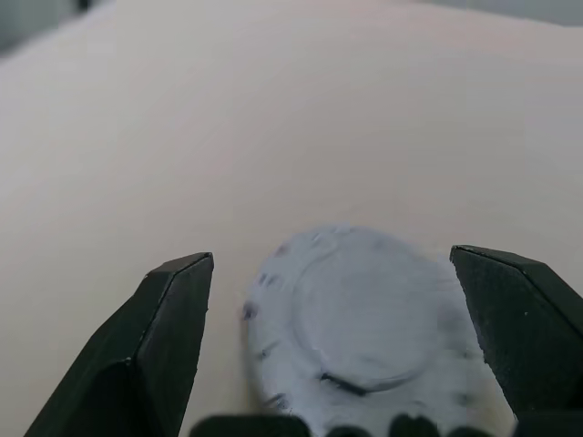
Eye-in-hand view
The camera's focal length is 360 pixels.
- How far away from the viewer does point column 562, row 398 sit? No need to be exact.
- approximately 63 millimeters
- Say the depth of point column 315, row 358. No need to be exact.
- approximately 100 millimeters
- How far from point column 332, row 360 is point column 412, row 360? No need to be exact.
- approximately 22 millimeters
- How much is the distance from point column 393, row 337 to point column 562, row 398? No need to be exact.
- approximately 45 millimeters
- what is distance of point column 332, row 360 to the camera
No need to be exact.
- approximately 100 millimeters
